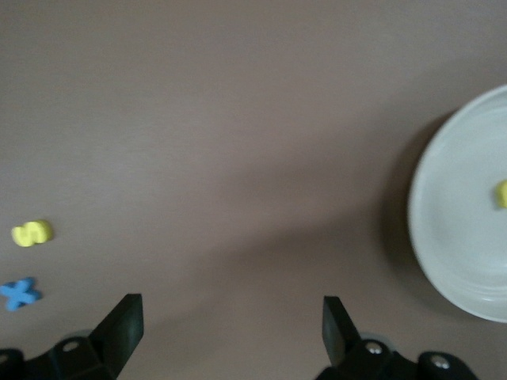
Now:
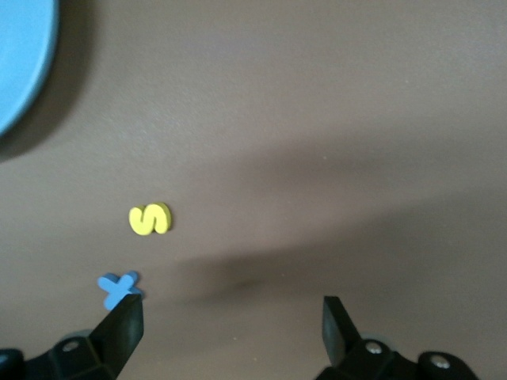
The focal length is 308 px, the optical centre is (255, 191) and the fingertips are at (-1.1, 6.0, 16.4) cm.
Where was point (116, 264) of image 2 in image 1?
[8, 272]
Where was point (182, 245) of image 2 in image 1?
[63, 250]
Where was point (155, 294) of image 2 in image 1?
[49, 293]
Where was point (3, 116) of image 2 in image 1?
out of view
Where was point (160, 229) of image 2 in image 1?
[41, 240]
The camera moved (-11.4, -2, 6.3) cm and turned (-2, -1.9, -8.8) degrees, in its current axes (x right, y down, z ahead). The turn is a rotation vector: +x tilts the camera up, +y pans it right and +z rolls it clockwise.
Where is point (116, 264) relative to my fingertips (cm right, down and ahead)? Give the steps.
Same point in image 1: (8, 272)
Lens distortion: small
With the camera's turn undone = (8, 272) rotated by (2, 1.9, 8.8) degrees = (18, 222)
Disparity in x = 18 - 116 = -98 px
Pixels from centre = 18 - 255 = -237 px
Depth = (focal length * move right - pixels from centre * move ahead) / disparity = (308 * (-11.4) - (-237) * 6.3) / (-98) = (-3511.2 - (-1493.1)) / (-98) = -2018.1 / (-98) = 20.6 cm
Right of the camera = (x - centre x) * depth / focal length = (116 - 255) * 20.6 / 308 = -9.3 cm
Down from the camera = (y - centre y) * depth / focal length = (264 - 191) * 20.6 / 308 = 4.9 cm
Offset = (right, down, depth) - fingertips = (-9.3, 4.9, 20.6) - (-1.1, 6.0, 16.4) = (-8.2, -1.1, 4.2) cm
Between the fingers? no
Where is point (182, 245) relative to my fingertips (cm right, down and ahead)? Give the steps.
Same point in image 1: (63, 250)
Lens distortion: small
With the camera's turn undone = (63, 250) rotated by (2, 1.9, 8.8) degrees = (72, 209)
Disparity in x = 72 - 182 = -110 px
Pixels from centre = 72 - 255 = -183 px
Depth = (focal length * move right - pixels from centre * move ahead) / disparity = (308 * (-11.4) - (-183) * 6.3) / (-110) = (-3511.2 - (-1152.9)) / (-110) = -2358.3 / (-110) = 21.4 cm
Right of the camera = (x - centre x) * depth / focal length = (182 - 255) * 21.4 / 308 = -5.1 cm
Down from the camera = (y - centre y) * depth / focal length = (245 - 191) * 21.4 / 308 = 3.8 cm
Offset = (right, down, depth) - fingertips = (-5.1, 3.8, 21.4) - (-1.1, 6.0, 16.4) = (-4.0, -2.2, 5.0) cm
Between the fingers? no
